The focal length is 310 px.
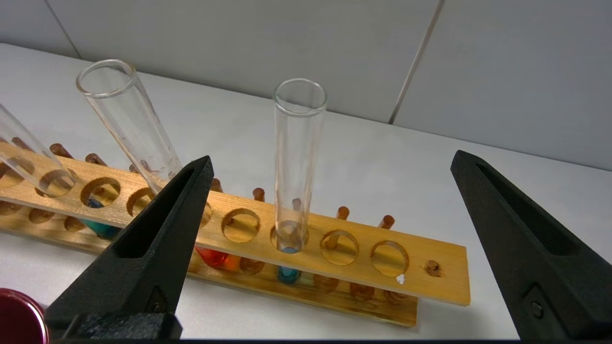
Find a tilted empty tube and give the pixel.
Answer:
[129, 124]

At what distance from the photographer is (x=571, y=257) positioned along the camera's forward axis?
0.07 metres

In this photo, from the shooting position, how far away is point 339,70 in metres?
0.32

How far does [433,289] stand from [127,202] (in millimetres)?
185

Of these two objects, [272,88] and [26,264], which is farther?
[272,88]

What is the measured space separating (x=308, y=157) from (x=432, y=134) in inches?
11.35

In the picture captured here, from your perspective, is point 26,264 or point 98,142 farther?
point 98,142

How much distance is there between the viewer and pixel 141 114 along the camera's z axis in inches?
4.33

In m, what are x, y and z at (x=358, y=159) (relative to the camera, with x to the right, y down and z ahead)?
(0.053, -0.017, 0.331)

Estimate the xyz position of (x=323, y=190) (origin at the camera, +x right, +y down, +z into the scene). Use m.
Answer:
(0.015, 0.015, 0.305)

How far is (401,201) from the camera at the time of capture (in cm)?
30.5

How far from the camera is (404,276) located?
17.5 cm

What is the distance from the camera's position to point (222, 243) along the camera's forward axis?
0.580 feet

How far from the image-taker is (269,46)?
1.048ft

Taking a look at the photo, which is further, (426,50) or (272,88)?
(272,88)

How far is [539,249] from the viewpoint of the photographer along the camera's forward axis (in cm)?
7.7

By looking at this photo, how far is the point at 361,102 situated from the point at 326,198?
0.407ft

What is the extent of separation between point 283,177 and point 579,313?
0.10 m
